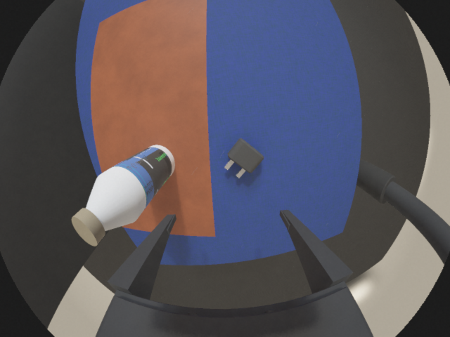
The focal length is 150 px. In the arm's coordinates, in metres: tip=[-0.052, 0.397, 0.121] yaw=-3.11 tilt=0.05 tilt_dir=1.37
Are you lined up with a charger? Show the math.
Charger: pixel (244, 157)
Going straight down, the gripper lands at: (227, 173)
Error right in the image ≈ 0.025 m
Error up in the image ≈ 0.031 m
Image right, in the arm's axes = (cos(yaw), sin(yaw)) = (cos(-3.11), sin(-3.11)) = (-1.000, -0.032)
Image up, in the arm's axes = (-sin(yaw), cos(yaw)) = (0.032, -1.000)
Move = error right * image right + error up * image up = 0.025 * (-1.000, -0.032) + 0.031 * (0.032, -1.000) = (-0.024, -0.032) m
Target = tip + move = (-0.052, 0.397) + (-0.024, -0.032) = (-0.076, 0.365) m
Length of the move = sqrt((-0.024)^2 + (-0.032)^2) = 0.040 m
Lined up (within 0.02 m)? 0.040 >= 0.02, so no
